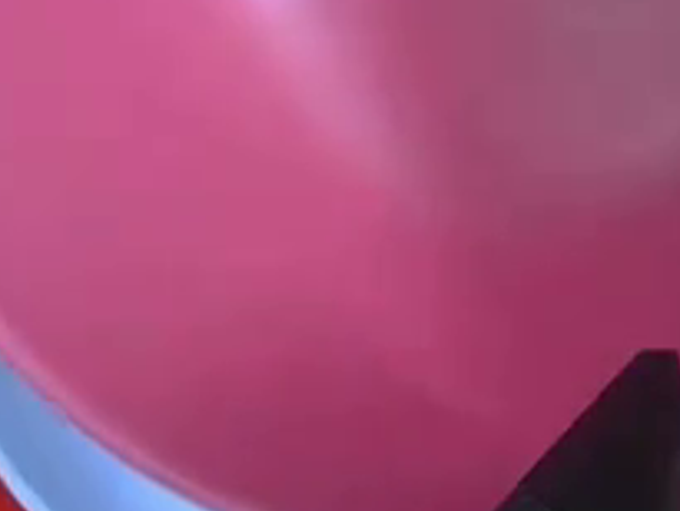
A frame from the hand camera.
* **closer: point x=472, y=267 or point x=8, y=230:** point x=8, y=230
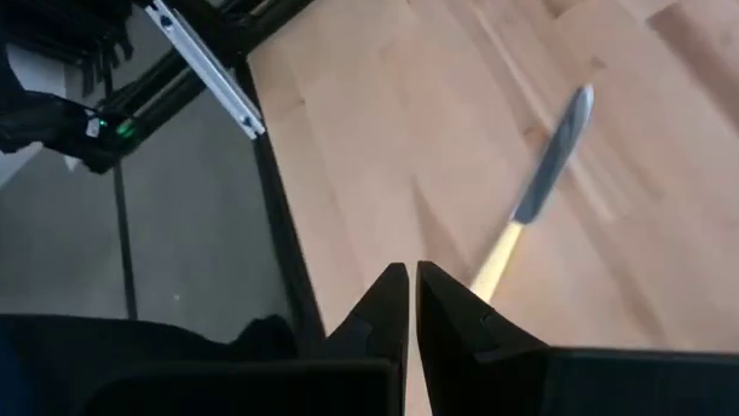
* **closer: point x=1, y=273 or point x=227, y=231:** point x=227, y=231
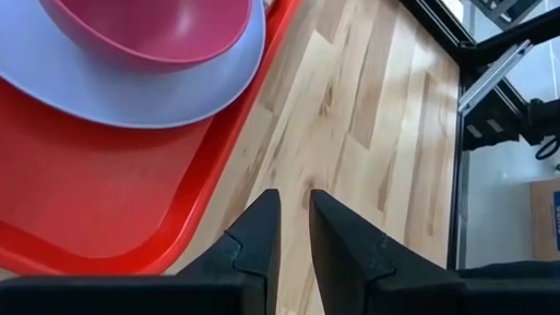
* **closer: point x=472, y=203 or point x=462, y=65:** point x=462, y=65
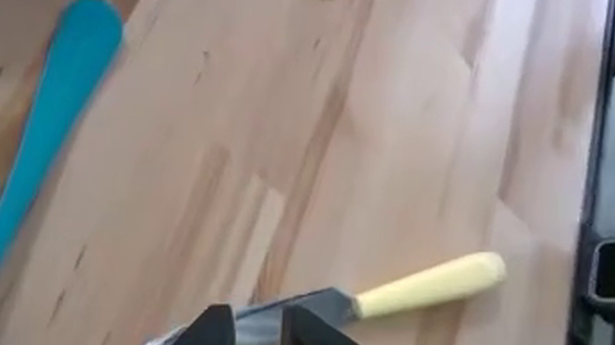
* **closer: point x=313, y=9 or point x=501, y=106:** point x=313, y=9
